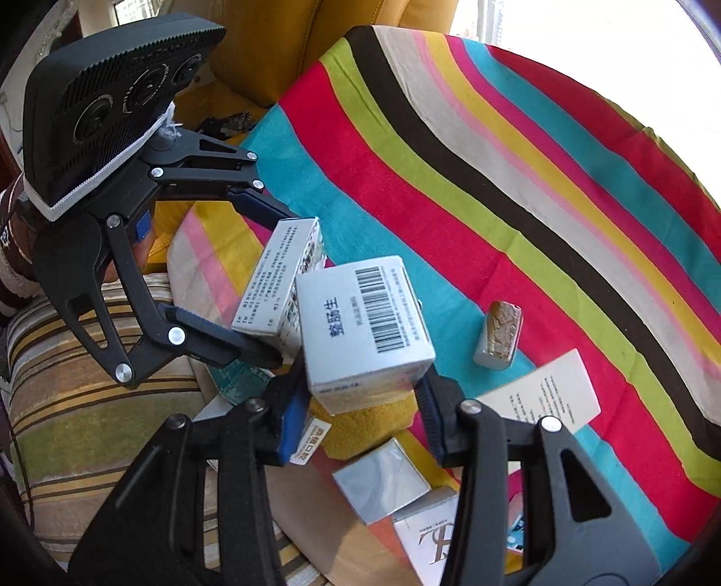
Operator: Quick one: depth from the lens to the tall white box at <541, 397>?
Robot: 12.4 cm.
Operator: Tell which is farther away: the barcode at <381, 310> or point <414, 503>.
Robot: Point <414, 503>.
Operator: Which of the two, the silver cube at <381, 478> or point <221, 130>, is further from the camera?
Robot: Point <221, 130>.
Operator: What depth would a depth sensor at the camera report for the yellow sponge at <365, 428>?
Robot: 14.2 cm.
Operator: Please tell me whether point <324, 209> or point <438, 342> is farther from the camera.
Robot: Point <324, 209>.
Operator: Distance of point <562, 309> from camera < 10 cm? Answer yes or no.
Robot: No.
